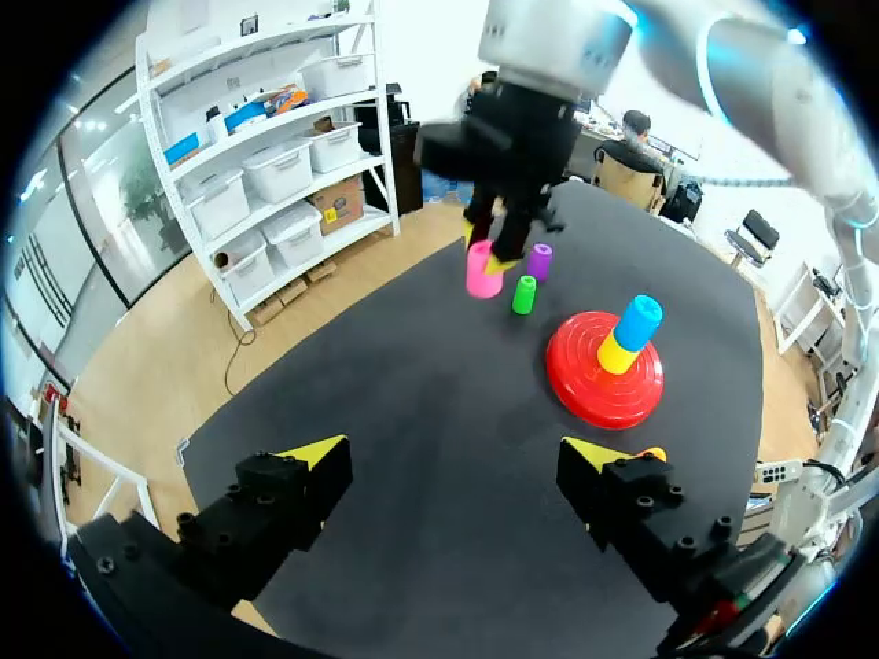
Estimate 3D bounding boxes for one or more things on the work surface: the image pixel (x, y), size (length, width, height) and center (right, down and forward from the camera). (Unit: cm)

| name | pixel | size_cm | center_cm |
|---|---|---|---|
| green cylinder | [523, 298] | [2.8, 2.6, 5.2] | [11.8, -4.7, 39.4] |

